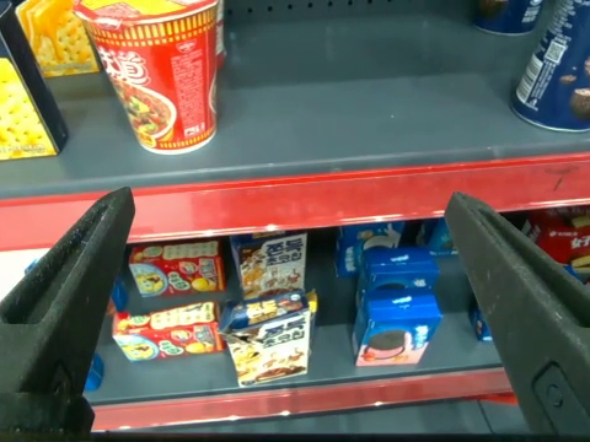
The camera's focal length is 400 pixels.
how far past the noodle cup at (156, 68) is the shelf at (358, 129), depth-wise
1. 8 cm
2. 12 cm
1. 8 cm
How far away does the spot at (500, 280) sit from the point where this was shot?
1. 7 cm
2. 10 cm
3. 15 cm
4. 21 cm
2. 10 cm
Can you tell how far the spot at (492, 63) is from the camera?
1. 42 cm
2. 28 cm
3. 12 cm
4. 19 cm
1. 42 cm
please estimate depth for the spot at (503, 204)
1. 52 cm
2. 33 cm
2. 33 cm
